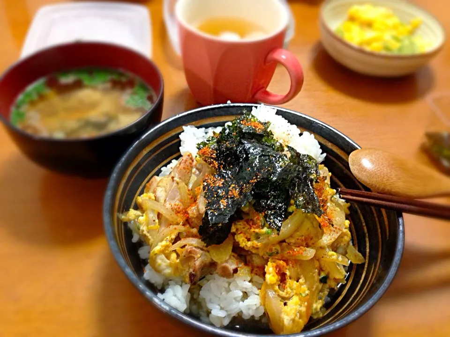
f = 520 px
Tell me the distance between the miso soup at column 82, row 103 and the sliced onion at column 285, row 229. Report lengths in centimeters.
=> Around 18.8 cm.
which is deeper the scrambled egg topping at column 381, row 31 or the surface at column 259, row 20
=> I think the scrambled egg topping at column 381, row 31.
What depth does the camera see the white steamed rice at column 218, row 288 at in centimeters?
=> That's 29.3 cm.
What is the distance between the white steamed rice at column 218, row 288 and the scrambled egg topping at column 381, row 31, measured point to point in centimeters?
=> They're about 30.7 cm apart.
